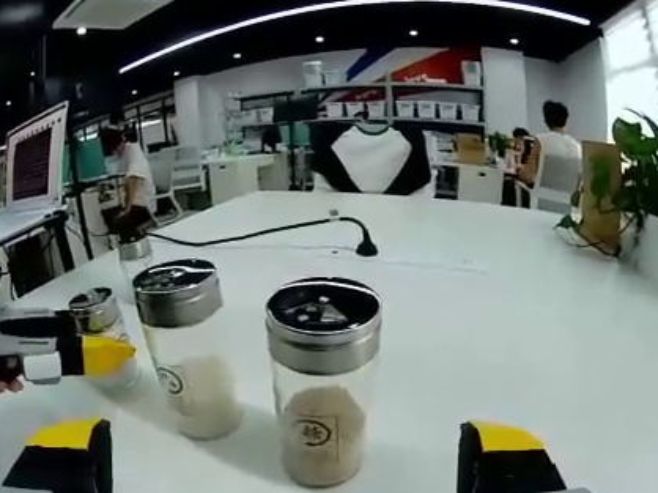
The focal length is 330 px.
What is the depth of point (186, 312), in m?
0.177
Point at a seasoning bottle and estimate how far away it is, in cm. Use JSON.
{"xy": [325, 320], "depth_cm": 13.7}
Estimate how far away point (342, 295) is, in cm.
15.5
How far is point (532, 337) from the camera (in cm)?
28.4
